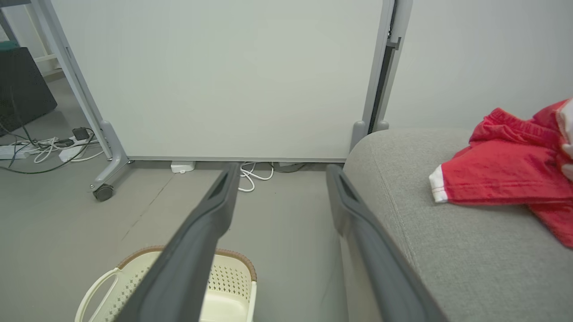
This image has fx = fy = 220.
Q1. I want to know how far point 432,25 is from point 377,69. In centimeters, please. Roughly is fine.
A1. 17

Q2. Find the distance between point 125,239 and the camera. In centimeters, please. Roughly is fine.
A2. 65

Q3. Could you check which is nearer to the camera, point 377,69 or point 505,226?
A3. point 505,226

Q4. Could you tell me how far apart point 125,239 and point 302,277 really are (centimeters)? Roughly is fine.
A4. 54

